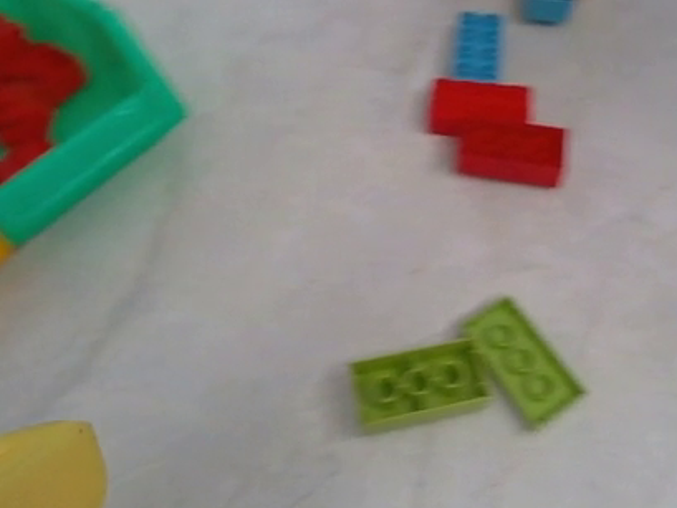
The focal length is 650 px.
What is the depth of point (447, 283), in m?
0.363
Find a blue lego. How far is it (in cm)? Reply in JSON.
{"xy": [480, 30], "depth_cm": 44.2}
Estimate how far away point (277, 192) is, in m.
0.393
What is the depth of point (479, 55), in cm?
42.9
